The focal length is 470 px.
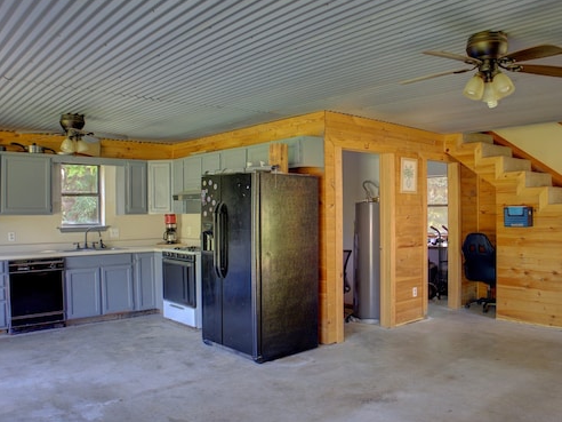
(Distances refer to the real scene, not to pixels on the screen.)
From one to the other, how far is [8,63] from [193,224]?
4.03m

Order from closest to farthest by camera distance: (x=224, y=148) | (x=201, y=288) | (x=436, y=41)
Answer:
1. (x=436, y=41)
2. (x=201, y=288)
3. (x=224, y=148)

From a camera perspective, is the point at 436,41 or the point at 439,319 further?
the point at 439,319

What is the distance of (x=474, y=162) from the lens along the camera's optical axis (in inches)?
232

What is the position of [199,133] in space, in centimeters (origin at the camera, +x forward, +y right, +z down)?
(624, -108, -103)

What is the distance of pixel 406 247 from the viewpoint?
5.55 metres

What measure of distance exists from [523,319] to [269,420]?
3812 millimetres

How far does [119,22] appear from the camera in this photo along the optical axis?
255cm

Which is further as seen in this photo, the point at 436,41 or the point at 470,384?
the point at 470,384

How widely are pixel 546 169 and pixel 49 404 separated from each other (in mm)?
6040

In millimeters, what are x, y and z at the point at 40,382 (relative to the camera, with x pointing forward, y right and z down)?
(3898, -1944, 1389)

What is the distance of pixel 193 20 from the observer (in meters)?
2.50

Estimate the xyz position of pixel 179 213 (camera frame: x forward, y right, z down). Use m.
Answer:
(6.76, -1.44, 0.03)

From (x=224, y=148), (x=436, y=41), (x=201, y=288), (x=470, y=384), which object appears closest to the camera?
(x=436, y=41)

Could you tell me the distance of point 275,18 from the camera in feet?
8.06

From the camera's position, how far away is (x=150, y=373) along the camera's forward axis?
4052 millimetres

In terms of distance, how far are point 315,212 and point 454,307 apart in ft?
10.0

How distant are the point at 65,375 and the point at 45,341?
4.36ft

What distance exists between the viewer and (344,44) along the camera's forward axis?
2.85m

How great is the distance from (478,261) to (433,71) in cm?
350

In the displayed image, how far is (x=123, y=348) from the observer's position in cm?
484

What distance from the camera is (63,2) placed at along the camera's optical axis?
234 centimetres
